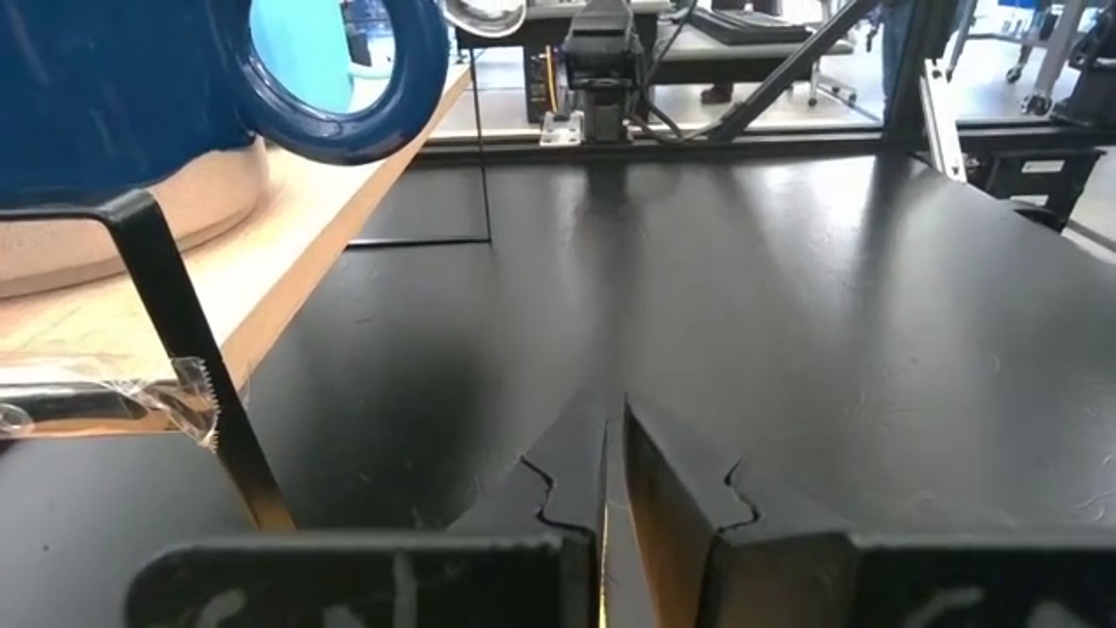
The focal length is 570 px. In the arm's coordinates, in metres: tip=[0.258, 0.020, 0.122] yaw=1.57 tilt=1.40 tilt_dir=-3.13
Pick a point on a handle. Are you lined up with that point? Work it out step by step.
Handle: at (335, 138)
Where the gripper would land if lowered vertically: below the picture
Offset right in the picture ≈ -0.072 m
Offset up in the picture ≈ 0.075 m
Picture right, in the arm's axes = (cos(yaw), sin(yaw)) = (cos(1.57), sin(1.57)) = (0.001, 1.000)
Picture up, in the arm's axes = (-sin(yaw), cos(yaw)) = (-1.000, 0.001)
Move = offset right * picture right + offset up * picture up = -0.072 * (0.001, 1.000) + 0.075 * (-1.000, 0.001) = (-0.075, -0.072) m
New position = tip + move = (0.258, 0.020) + (-0.075, -0.072) = (0.183, -0.052) m
Distance to move = sqrt((-0.075)^2 + (-0.072)^2) = 0.104 m
Lined up (within 0.02 m)? 0.104 >= 0.02, so no
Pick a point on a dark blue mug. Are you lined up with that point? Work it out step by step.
Dark blue mug: at (142, 88)
Where the gripper would land if lowered vertically: below the picture
Offset right in the picture ≈ -0.105 m
Offset up in the picture ≈ 0.051 m
Picture right, in the arm's axes = (cos(yaw), sin(yaw)) = (cos(1.57), sin(1.57)) = (0.001, 1.000)
Picture up, in the arm's axes = (-sin(yaw), cos(yaw)) = (-1.000, 0.001)
Move = offset right * picture right + offset up * picture up = -0.105 * (0.001, 1.000) + 0.051 * (-1.000, 0.001) = (-0.051, -0.105) m
New position = tip + move = (0.258, 0.020) + (-0.051, -0.105) = (0.207, -0.085) m
Distance to move = sqrt((-0.051)^2 + (-0.105)^2) = 0.117 m
Lined up (within 0.02 m)? 0.117 >= 0.02, so no
